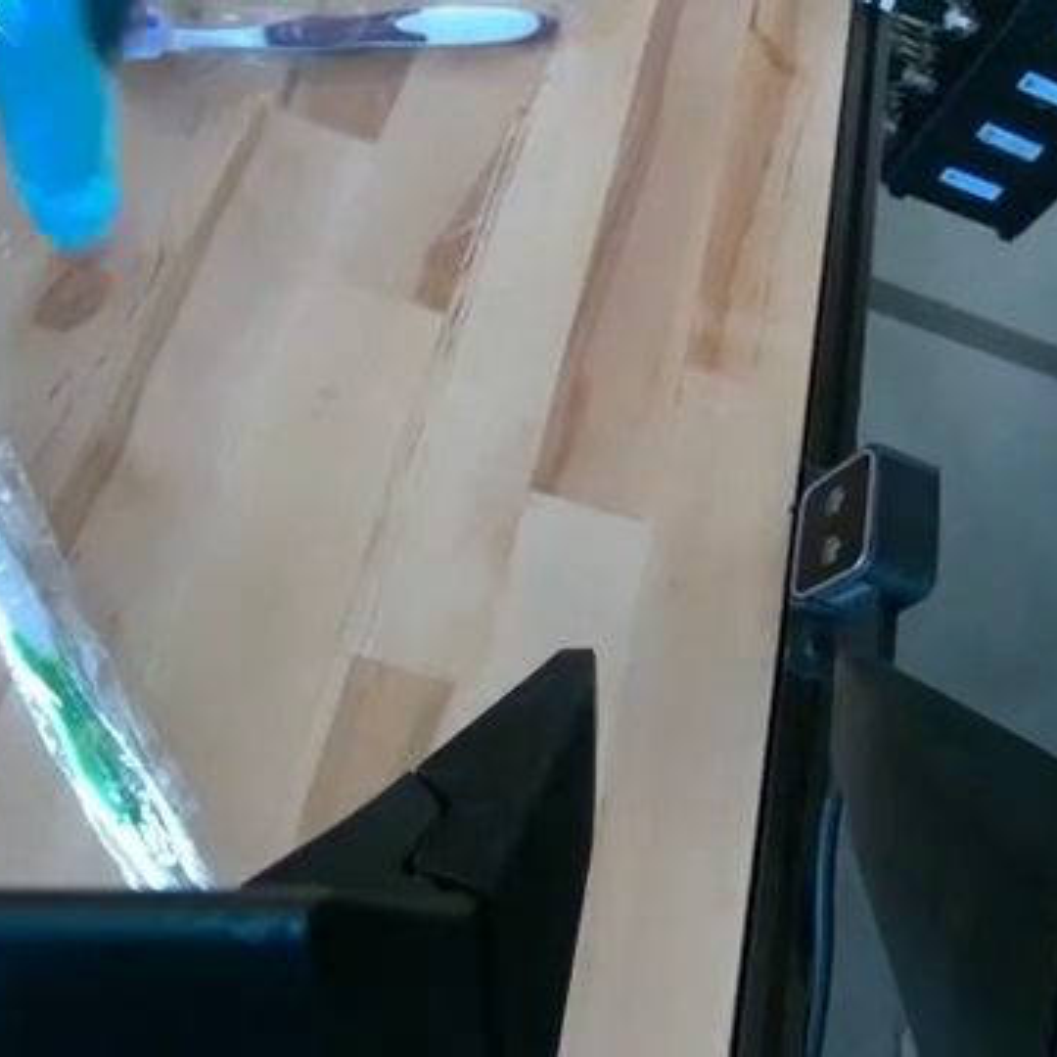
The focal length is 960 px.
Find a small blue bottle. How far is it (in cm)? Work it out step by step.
Location: (45, 74)
Edge pixels: (4, 134), (114, 100)
Span in pixels = √((114 - 4)² + (134 - 100)²) = 115 px
True span ≈ 2.1 cm
Depth = focal length × true span / span in pixels = 960 × 2.1 / 115 = 17.5 cm
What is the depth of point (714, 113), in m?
0.41
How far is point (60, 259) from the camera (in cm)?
30.1
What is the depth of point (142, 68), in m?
0.34
